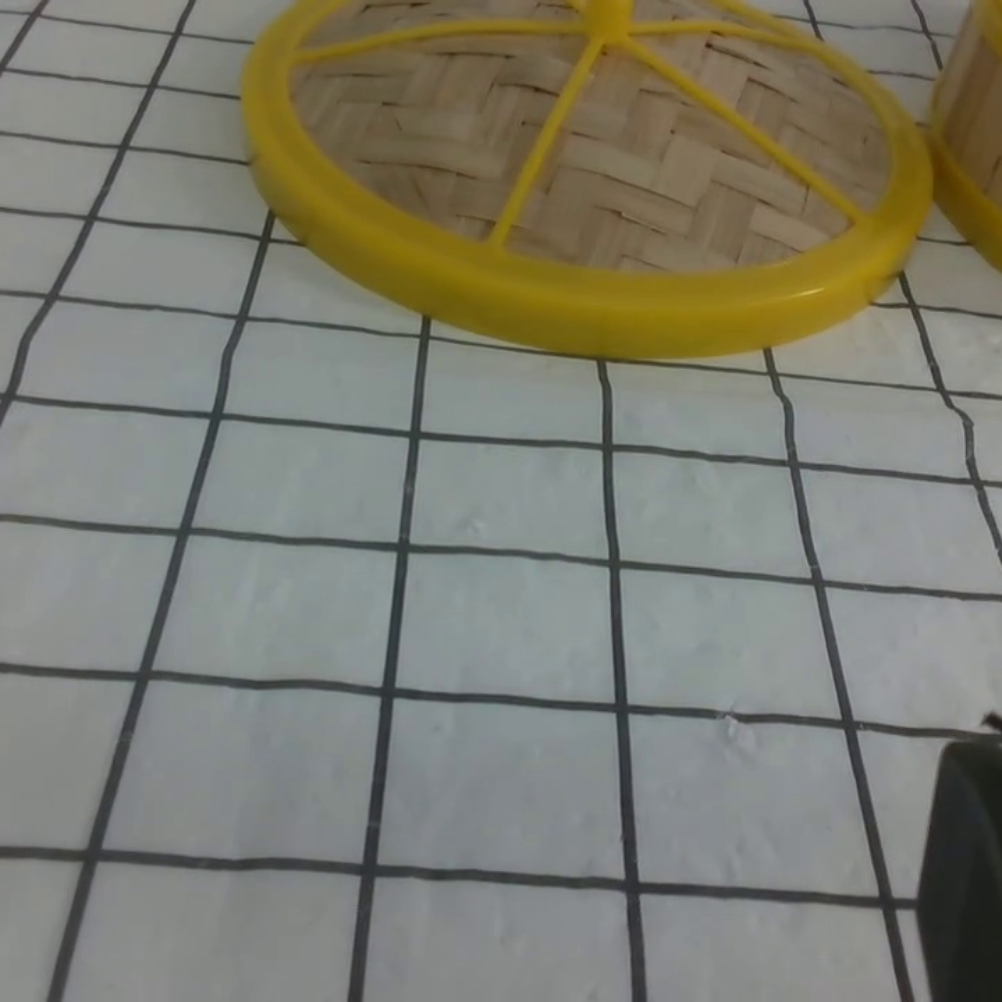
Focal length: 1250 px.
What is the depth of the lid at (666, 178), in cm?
38.8
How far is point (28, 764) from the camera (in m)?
0.230
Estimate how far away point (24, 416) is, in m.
0.294
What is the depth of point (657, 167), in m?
0.360
